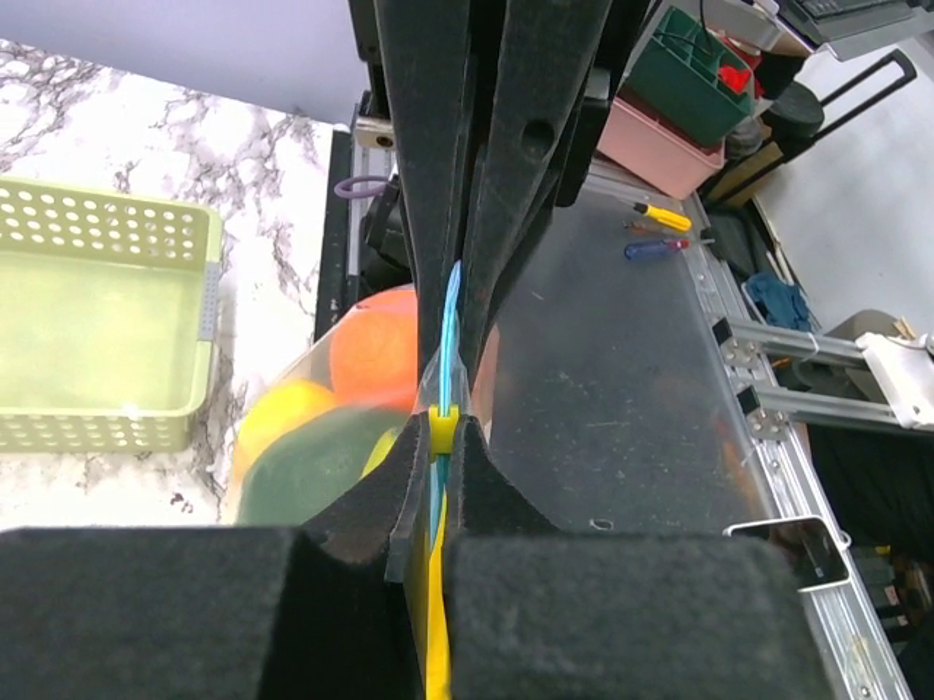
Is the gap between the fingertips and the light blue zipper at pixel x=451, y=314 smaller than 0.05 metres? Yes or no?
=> yes
